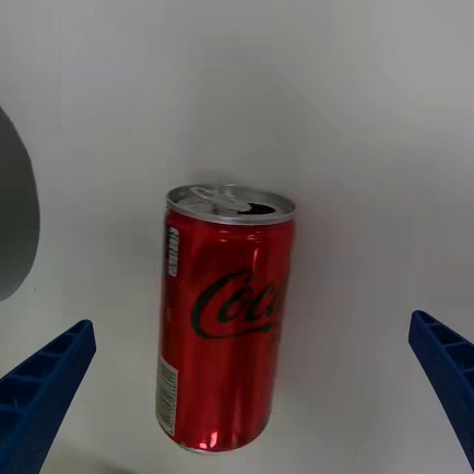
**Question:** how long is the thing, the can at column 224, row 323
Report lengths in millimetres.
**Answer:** 112 mm.

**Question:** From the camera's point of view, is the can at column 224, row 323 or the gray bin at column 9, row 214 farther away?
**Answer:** The gray bin.

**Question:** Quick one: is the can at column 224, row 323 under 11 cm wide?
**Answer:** Yes.

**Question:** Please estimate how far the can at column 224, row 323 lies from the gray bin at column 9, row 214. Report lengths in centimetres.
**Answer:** 15.6 cm.

